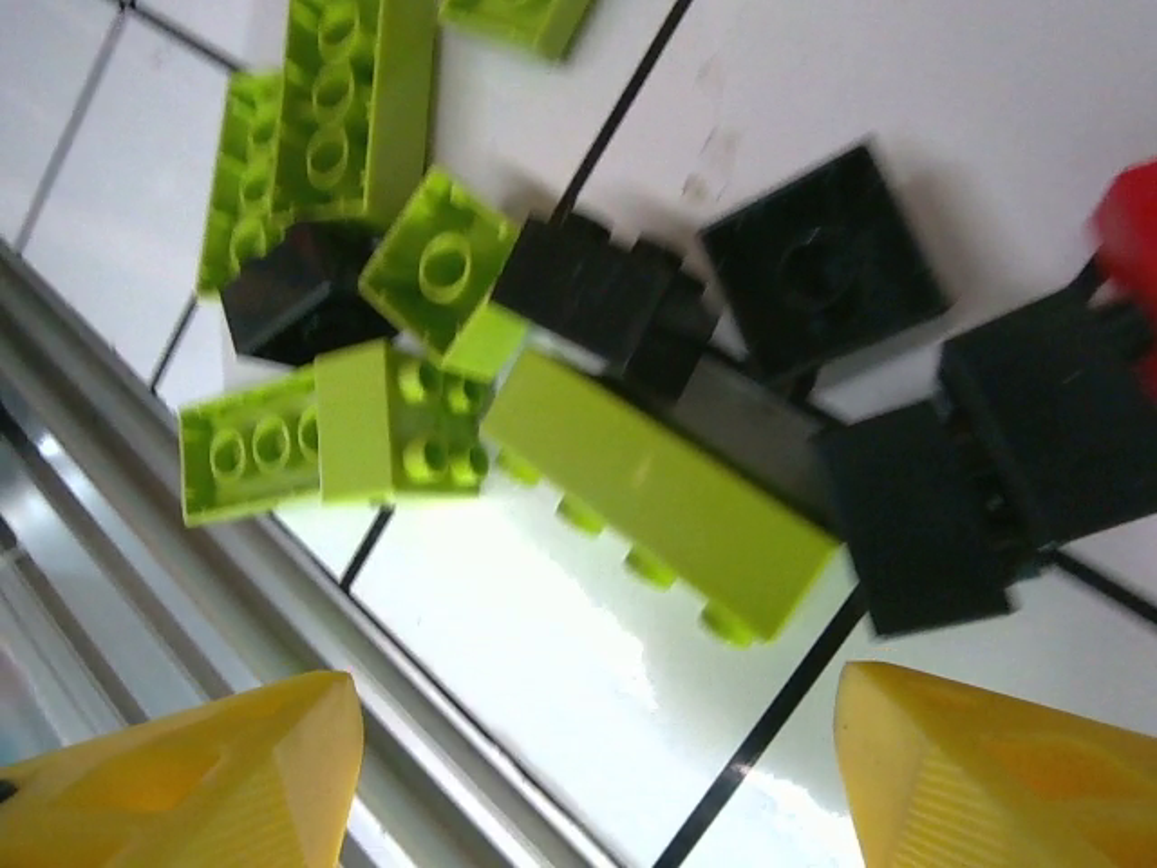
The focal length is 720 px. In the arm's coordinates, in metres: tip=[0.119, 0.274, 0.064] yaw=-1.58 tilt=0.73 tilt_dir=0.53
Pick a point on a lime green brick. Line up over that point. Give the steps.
Lime green brick: pixel (358, 55)
Going straight down, the gripper lands at: (708, 649)
Offset right in the image ≈ -0.072 m
Offset up in the image ≈ 0.140 m
Image right, in the arm's axes = (cos(yaw), sin(yaw)) = (cos(-1.58), sin(-1.58)) = (-0.009, -1.000)
Image up, in the arm's axes = (-sin(yaw), cos(yaw)) = (1.000, -0.009)
Move = offset right · image right + offset up · image up = -0.072 · (-0.009, -1.000) + 0.140 · (1.000, -0.009) = (0.141, 0.071) m
New position = tip + move = (0.119, 0.274) + (0.141, 0.071) = (0.260, 0.345) m
Distance to move = √(0.141² + 0.071²) = 0.158 m
Lined up already (within 0.02 m)? 0.158 ≥ 0.02, so no
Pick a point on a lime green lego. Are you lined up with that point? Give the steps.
Lime green lego: pixel (700, 525)
Going straight down, the gripper lands at: (708, 649)
Offset right in the image ≈ 0.010 m
Offset up in the image ≈ 0.024 m
Image right, in the arm's axes = (cos(yaw), sin(yaw)) = (cos(-1.58), sin(-1.58)) = (-0.009, -1.000)
Image up, in the arm's axes = (-sin(yaw), cos(yaw)) = (1.000, -0.009)
Move = offset right · image right + offset up · image up = 0.010 · (-0.009, -1.000) + 0.024 · (1.000, -0.009) = (0.024, -0.010) m
New position = tip + move = (0.119, 0.274) + (0.024, -0.010) = (0.143, 0.264) m
Distance to move = √(0.024² + (-0.010)²) = 0.026 m
Lined up (within 0.02 m)? 0.026 ≥ 0.02, so no
